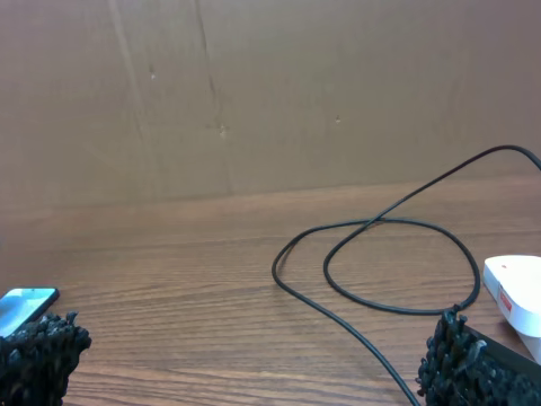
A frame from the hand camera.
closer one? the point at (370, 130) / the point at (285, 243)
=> the point at (285, 243)
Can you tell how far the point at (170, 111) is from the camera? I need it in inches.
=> around 24.0 in
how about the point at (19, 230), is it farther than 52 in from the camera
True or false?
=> false
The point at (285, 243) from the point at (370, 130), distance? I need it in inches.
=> around 9.2 in
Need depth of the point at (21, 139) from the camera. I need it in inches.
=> around 26.3 in
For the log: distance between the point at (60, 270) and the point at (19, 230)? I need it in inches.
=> around 9.1 in
